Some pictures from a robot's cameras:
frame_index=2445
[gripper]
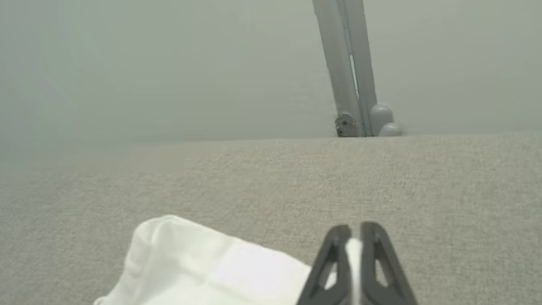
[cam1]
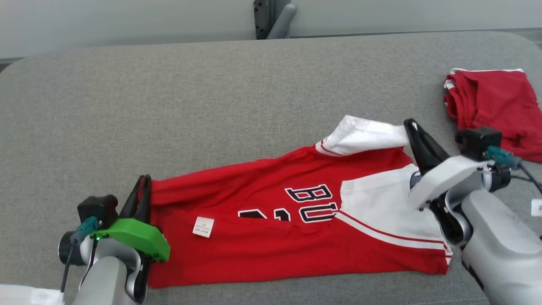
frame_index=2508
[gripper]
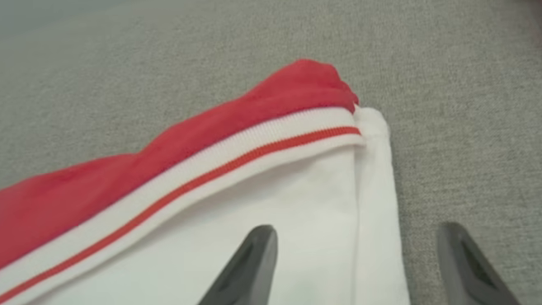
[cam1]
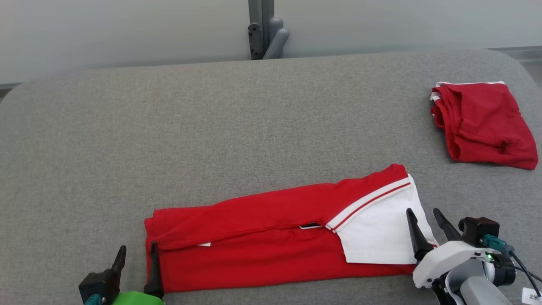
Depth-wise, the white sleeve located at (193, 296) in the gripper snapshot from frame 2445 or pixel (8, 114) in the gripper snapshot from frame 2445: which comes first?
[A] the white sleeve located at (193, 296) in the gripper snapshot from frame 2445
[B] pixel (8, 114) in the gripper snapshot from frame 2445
[A] the white sleeve located at (193, 296) in the gripper snapshot from frame 2445

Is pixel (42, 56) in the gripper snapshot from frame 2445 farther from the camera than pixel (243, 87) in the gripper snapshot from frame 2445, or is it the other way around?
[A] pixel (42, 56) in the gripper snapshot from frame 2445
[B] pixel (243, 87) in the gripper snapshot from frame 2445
[A] pixel (42, 56) in the gripper snapshot from frame 2445

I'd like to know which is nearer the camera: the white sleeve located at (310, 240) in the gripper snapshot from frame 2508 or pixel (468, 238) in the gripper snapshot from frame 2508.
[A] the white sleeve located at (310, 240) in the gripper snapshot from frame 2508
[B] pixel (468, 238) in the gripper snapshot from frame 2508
[B] pixel (468, 238) in the gripper snapshot from frame 2508

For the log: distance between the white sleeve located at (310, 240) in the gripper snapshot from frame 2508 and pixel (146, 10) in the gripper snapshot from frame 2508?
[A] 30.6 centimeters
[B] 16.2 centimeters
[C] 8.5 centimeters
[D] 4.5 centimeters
[A] 30.6 centimeters

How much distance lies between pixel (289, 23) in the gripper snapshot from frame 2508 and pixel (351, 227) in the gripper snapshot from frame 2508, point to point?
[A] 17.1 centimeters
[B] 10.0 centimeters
[A] 17.1 centimeters

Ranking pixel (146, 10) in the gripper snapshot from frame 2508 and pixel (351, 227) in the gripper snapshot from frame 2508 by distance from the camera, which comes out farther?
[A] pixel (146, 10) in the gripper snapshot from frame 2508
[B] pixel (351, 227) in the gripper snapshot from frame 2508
[A] pixel (146, 10) in the gripper snapshot from frame 2508

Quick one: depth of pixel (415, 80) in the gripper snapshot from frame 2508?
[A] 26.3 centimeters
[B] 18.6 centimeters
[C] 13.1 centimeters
[B] 18.6 centimeters

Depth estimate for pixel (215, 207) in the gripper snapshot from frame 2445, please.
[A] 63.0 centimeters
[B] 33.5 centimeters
[B] 33.5 centimeters

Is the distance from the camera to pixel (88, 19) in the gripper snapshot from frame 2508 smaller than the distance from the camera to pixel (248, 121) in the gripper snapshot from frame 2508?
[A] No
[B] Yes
[A] No

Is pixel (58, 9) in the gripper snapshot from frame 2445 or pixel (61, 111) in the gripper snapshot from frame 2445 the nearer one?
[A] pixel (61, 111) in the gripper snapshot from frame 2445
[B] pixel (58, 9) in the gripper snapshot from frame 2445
[B] pixel (58, 9) in the gripper snapshot from frame 2445

